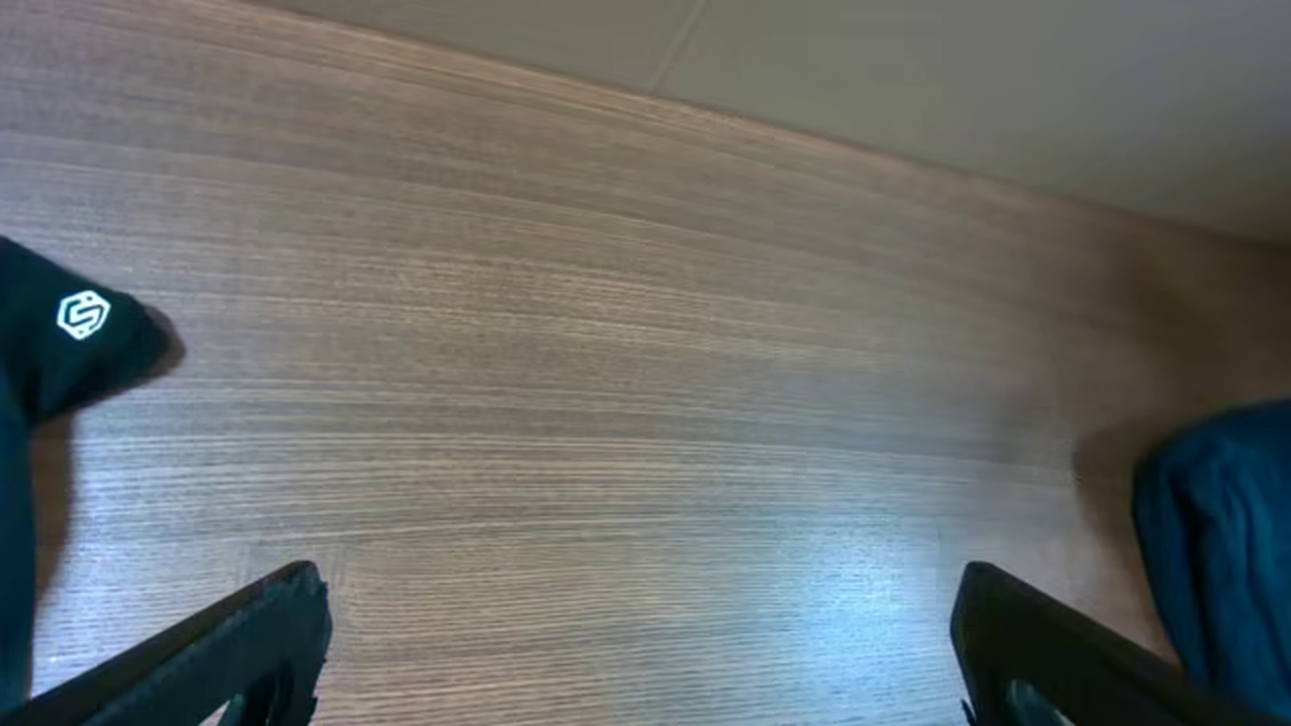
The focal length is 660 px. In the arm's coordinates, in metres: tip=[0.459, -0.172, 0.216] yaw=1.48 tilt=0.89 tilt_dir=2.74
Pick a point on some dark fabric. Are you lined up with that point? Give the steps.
Dark fabric: pixel (83, 341)
Going straight down, the gripper lands at: (465, 611)
Gap right in the picture ≈ -0.163 m
Gap up in the picture ≈ 0.098 m
Picture right, in the arm's axes = (cos(yaw), sin(yaw)) = (cos(1.48), sin(1.48)) = (0.091, 0.996)
Picture up, in the arm's axes = (-sin(yaw), cos(yaw)) = (-0.996, 0.091)
Move = gap right * picture right + gap up * picture up = -0.163 * (0.091, 0.996) + 0.098 * (-0.996, 0.091) = (-0.112, -0.153) m
Target = tip + move = (0.459, -0.172) + (-0.112, -0.153) = (0.347, -0.325) m
Distance to move = sqrt((-0.112)^2 + (-0.153)^2) = 0.190 m
Lined up (within 0.02 m)? 0.190 >= 0.02, so no
